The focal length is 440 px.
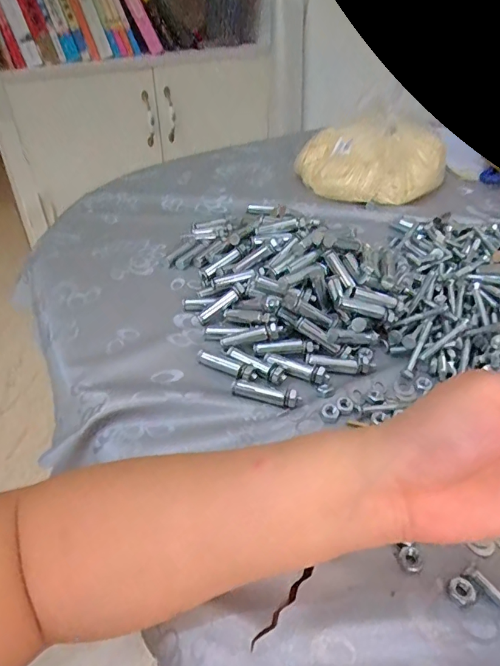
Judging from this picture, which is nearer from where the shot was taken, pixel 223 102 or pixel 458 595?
pixel 458 595

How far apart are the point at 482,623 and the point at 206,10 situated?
4.975 ft

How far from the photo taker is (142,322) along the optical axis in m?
0.41

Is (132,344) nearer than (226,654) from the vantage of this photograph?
No

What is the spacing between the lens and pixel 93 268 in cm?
46.9

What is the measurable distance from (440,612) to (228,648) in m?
0.11

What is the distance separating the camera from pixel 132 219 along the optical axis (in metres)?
0.57

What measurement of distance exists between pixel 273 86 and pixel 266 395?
4.209 feet

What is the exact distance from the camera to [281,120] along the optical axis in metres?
1.40

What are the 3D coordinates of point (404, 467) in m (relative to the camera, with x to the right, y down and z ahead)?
(0.064, 0.056, 0.184)

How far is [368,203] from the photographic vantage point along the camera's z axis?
58.8 centimetres

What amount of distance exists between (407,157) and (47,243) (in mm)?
468

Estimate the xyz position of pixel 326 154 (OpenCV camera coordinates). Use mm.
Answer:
(106, -248, 616)

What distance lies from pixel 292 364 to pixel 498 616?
20.3cm

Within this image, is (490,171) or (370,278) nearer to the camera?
(370,278)

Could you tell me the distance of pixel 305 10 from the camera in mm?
1216

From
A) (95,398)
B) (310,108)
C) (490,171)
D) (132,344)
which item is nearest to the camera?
(95,398)

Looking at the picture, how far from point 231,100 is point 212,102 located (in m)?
0.06

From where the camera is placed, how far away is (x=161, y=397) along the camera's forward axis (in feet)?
1.10

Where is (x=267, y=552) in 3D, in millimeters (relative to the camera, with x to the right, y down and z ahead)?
(8, 100, 201)

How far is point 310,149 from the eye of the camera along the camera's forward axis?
2.072 ft

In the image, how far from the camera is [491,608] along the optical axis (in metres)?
0.24

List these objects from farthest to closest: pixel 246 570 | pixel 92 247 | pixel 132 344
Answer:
pixel 92 247 > pixel 132 344 > pixel 246 570
